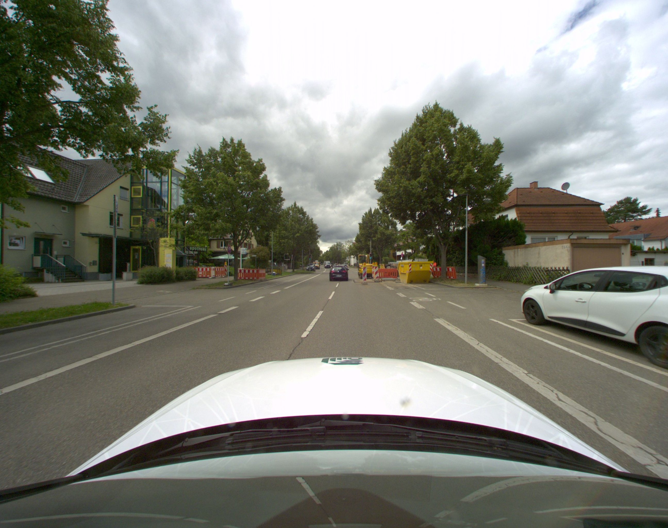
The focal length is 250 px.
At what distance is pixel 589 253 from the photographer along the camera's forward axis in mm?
13755

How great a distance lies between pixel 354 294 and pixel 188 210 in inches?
514

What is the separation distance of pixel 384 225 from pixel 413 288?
35179 mm

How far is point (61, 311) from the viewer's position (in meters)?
8.06

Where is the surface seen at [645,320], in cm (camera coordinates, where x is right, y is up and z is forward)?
(487, -91, 397)

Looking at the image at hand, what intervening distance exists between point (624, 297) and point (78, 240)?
1210 inches

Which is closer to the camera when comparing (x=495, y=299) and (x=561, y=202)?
(x=495, y=299)

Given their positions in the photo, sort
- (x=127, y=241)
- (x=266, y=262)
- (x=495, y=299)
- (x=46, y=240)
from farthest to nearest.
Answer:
(x=266, y=262), (x=127, y=241), (x=46, y=240), (x=495, y=299)

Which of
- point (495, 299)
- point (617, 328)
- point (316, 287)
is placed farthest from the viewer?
point (316, 287)

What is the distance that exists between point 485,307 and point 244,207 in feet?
53.6

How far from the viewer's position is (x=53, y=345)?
5095 mm

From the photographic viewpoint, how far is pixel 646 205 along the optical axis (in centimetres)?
5720

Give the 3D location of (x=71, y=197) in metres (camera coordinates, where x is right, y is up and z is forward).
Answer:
(-21.28, 5.09, 19.92)

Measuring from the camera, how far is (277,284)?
19990 mm

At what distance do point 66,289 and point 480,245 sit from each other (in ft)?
88.6

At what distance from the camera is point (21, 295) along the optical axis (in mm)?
10245

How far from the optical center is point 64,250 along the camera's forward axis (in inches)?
776

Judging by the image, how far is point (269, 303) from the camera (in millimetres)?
9955

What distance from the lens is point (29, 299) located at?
10.2 m

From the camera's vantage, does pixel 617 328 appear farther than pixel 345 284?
No

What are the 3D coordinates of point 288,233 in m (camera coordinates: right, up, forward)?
(-8.32, 4.68, 41.22)

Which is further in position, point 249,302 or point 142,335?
point 249,302

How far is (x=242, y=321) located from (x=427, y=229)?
21059 millimetres
